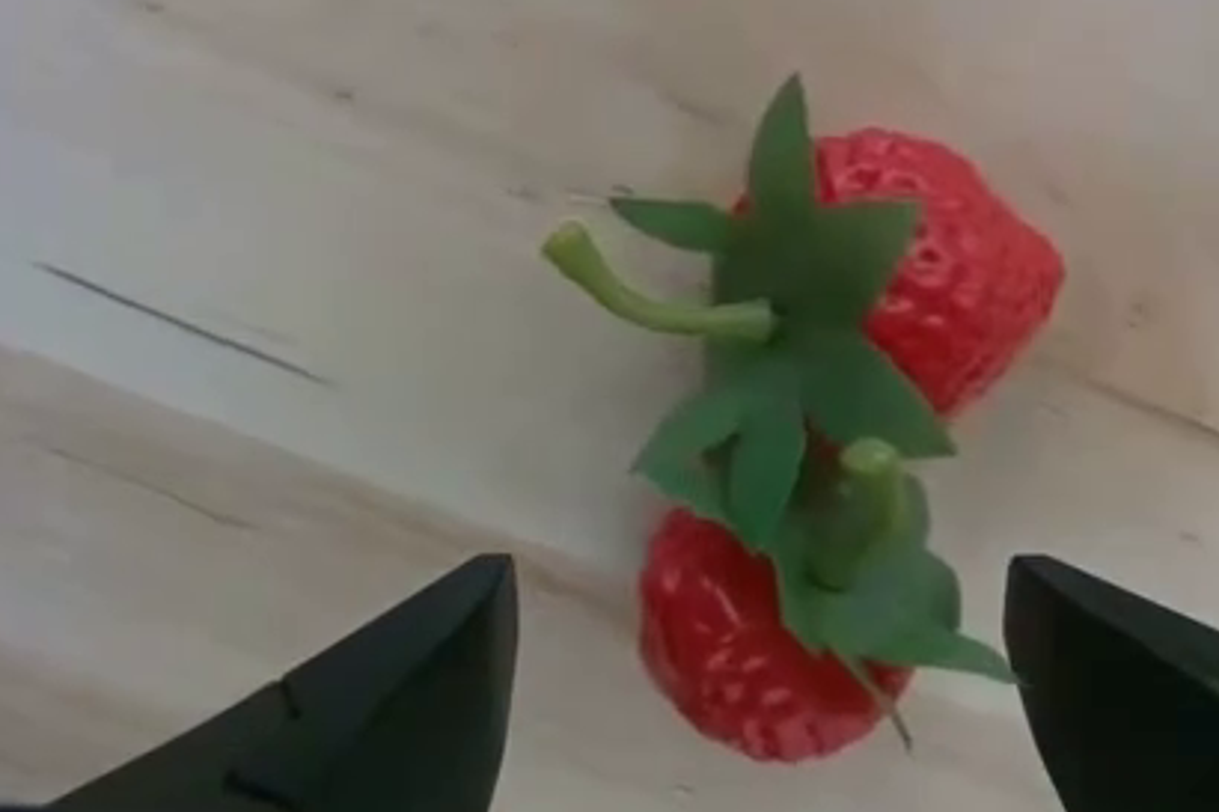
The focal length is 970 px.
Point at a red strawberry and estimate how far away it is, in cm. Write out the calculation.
Position in the image: (765, 697)
Opposite edges: (651, 542), (815, 757)
Apparent size = √((815 - 651)² + (757 - 542)²) = 270 px
Actual size ≈ 2.8 cm
Distance = focal length × actual size / apparent size = 970 × 2.8 / 270 = 10.1 cm
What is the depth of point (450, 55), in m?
0.107
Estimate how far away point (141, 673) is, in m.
0.137
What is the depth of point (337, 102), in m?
0.110
